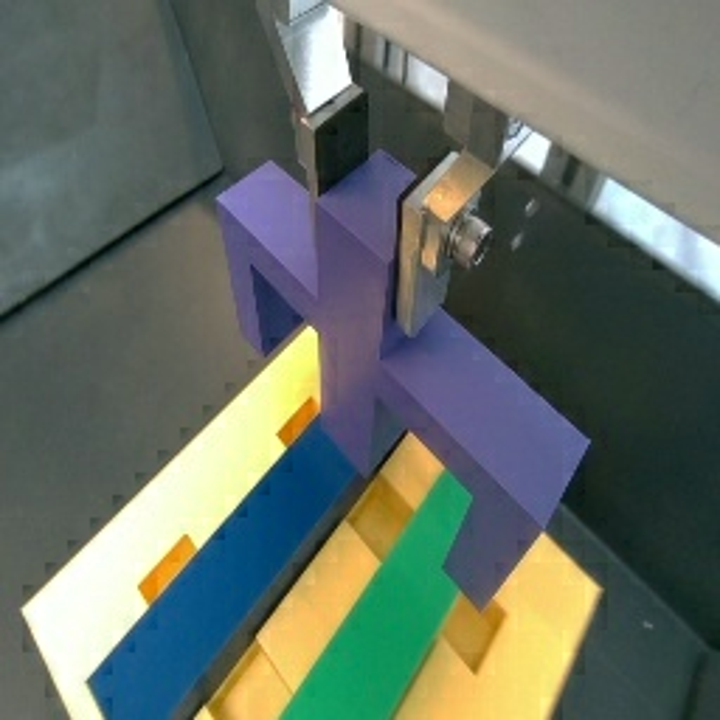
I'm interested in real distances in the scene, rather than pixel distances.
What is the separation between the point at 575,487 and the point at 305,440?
0.686ft

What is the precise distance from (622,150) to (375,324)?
3.40 inches

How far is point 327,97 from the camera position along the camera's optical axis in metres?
0.13

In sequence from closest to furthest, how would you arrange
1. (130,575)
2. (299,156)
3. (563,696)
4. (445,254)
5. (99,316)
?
(445,254) → (299,156) → (130,575) → (563,696) → (99,316)

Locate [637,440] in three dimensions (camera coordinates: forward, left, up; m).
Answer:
(0.288, -0.188, -0.040)

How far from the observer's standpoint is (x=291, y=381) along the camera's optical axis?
311mm

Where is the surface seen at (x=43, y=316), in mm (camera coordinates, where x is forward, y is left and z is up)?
(392, 278, 29)

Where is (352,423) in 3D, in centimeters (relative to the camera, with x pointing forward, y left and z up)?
(18.7, 0.0, -2.0)

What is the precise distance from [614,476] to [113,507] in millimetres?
357

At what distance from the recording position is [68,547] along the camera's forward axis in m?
0.30

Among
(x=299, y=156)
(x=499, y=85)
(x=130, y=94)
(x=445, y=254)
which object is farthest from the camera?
(x=130, y=94)

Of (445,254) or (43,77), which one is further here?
(43,77)

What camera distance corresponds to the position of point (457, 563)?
0.17m

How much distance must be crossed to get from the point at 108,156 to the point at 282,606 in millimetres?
376

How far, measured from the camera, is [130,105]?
44.1 centimetres

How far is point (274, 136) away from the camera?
0.41 m

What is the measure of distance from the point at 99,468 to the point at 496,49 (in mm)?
351

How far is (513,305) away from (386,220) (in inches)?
8.32

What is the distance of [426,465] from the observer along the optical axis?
0.29 metres

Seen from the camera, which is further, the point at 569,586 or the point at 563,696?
the point at 563,696

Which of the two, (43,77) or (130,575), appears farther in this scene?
(43,77)

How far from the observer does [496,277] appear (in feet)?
1.05

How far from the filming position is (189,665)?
20.3 cm
